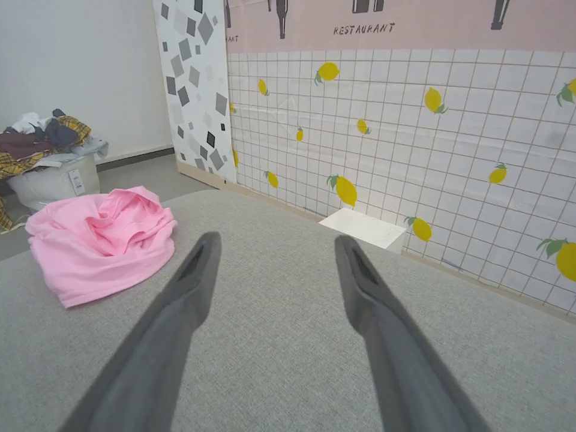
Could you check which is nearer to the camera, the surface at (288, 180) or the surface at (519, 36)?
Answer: surface at (519, 36)
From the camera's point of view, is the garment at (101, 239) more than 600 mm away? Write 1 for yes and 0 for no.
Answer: 0
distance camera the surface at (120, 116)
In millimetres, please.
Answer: 1750
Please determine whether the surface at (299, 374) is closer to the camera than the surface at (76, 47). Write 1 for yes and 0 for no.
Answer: 1
